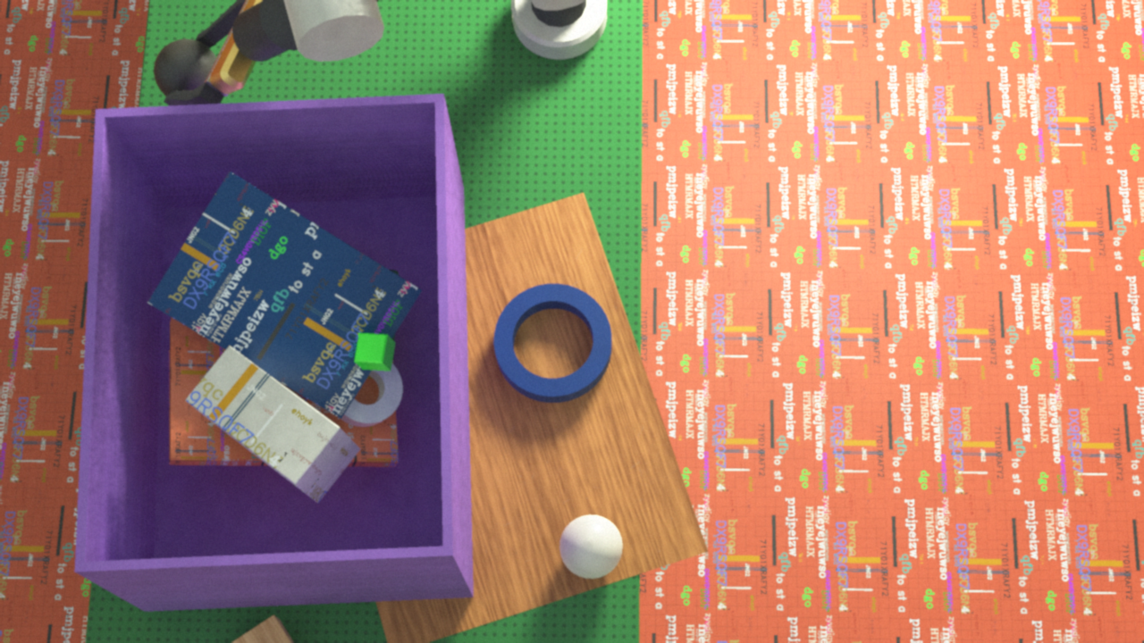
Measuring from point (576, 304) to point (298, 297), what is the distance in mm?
277

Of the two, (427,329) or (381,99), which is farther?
(427,329)

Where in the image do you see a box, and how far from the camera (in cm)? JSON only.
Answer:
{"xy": [273, 423], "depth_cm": 144.6}

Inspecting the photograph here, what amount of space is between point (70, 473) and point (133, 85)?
56.9 cm

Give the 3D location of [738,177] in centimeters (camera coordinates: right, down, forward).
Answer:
(23.3, -20.2, 245.1)

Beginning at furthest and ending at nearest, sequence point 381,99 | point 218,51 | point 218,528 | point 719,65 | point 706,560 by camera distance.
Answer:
point 719,65 > point 706,560 > point 218,51 > point 218,528 > point 381,99

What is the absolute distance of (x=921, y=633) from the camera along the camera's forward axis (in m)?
2.26

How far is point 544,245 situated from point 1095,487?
98.4 cm

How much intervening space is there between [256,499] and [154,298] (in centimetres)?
23.2

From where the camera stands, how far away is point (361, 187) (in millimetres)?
1685

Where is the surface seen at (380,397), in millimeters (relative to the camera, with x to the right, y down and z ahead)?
(-171, 68, 1569)

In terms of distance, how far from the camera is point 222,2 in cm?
178.5

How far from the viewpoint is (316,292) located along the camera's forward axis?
1.52 metres

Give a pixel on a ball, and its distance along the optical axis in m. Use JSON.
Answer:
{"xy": [182, 65], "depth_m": 1.623}

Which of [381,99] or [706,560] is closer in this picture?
[381,99]

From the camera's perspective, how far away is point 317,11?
1.40 m

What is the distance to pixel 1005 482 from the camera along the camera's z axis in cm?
231.4

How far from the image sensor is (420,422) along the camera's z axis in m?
1.65

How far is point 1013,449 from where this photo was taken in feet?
7.63
